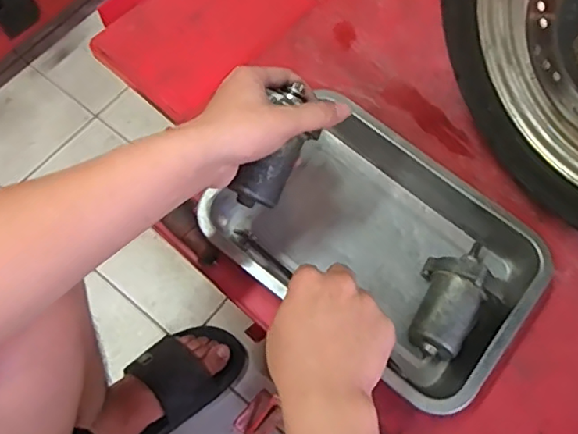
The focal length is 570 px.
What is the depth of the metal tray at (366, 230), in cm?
56.0
